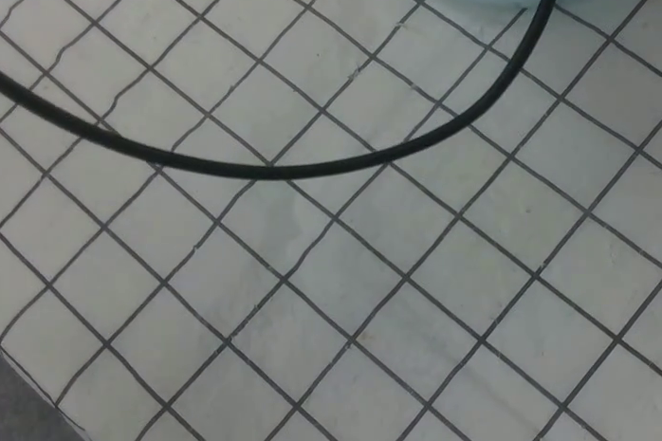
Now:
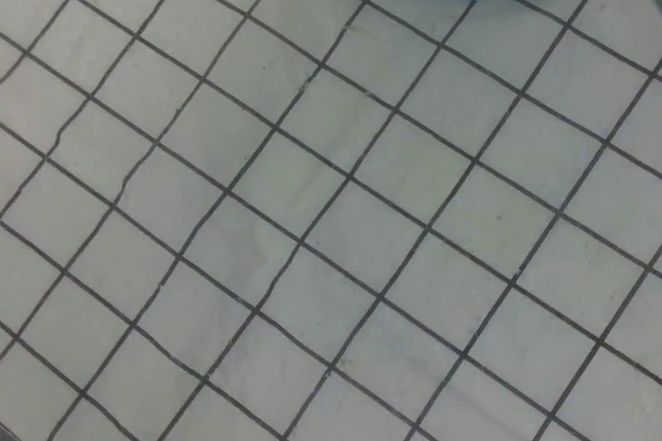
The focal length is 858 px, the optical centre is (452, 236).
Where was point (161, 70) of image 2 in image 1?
[221, 49]
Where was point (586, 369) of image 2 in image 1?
[601, 364]
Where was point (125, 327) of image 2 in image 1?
[156, 285]
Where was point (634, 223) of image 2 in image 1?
[659, 228]
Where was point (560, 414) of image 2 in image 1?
[571, 406]
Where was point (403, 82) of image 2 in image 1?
[448, 79]
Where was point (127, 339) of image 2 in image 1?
[157, 295]
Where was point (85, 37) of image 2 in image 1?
[152, 14]
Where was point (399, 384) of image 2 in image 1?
[416, 363]
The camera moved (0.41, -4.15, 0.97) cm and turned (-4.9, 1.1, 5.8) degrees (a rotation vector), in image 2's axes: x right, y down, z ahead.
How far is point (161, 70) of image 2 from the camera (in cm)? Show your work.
Match in image 1: (221, 49)
Lens distortion: small
Without the rotation = (221, 49) rotated by (4.9, -1.1, -5.8) degrees = (176, -5)
Shift in y = -5 - 70 = -75 px
Pixels from centre = -5 - 236 = -241 px
Depth = (focal length * move down - pixels from centre * move ahead) / shift = (858 * (-4.15) - (-241) * 0.97) / (-75) = (-3560.7 - (-233.77)) / (-75) = -3326.93 / (-75) = 44.4 cm
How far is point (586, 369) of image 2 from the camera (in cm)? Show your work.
Match in image 1: (601, 364)
Lens distortion: small
Without the rotation = (601, 364) rotated by (4.9, -1.1, -5.8) degrees = (591, 275)
Shift in y = 275 - 369 = -94 px
Pixels from centre = 275 - 236 = 39 px
Depth = (focal length * move down - pixels from centre * move ahead) / shift = (858 * (-4.15) - 39 * 0.97) / (-94) = (-3560.7 - 37.83) / (-94) = -3598.53 / (-94) = 38.3 cm
